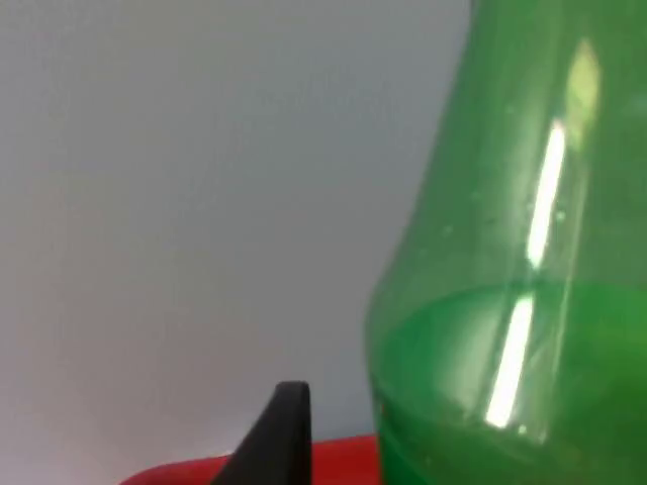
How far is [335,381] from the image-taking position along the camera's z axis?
324 millimetres

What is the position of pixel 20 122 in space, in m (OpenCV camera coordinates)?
(-0.107, -0.046, 0.218)

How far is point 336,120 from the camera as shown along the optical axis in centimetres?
27.0

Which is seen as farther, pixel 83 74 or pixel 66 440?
pixel 66 440

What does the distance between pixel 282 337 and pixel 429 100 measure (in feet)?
0.431

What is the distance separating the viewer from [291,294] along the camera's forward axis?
0.293 m

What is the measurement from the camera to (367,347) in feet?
1.065

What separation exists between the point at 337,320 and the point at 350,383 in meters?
0.040

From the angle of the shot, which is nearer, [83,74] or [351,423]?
[83,74]

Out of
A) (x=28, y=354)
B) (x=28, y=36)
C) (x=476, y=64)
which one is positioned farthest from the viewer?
(x=476, y=64)

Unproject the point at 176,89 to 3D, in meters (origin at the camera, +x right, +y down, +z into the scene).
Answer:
(-0.057, -0.062, 0.236)

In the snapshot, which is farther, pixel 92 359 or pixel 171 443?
pixel 171 443

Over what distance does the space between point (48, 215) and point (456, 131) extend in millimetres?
185

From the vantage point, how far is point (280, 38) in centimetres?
24.6

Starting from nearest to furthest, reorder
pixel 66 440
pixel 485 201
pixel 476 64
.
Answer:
pixel 66 440, pixel 476 64, pixel 485 201

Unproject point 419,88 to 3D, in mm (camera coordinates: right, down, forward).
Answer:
(41, -75, 282)

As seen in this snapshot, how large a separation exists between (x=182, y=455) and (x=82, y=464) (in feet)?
0.146

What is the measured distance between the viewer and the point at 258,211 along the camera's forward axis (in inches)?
10.62

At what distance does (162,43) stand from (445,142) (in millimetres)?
139

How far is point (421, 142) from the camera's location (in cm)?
29.3

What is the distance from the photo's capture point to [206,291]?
10.74 inches

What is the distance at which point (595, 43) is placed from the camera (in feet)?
1.018

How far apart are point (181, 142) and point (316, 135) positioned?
58mm
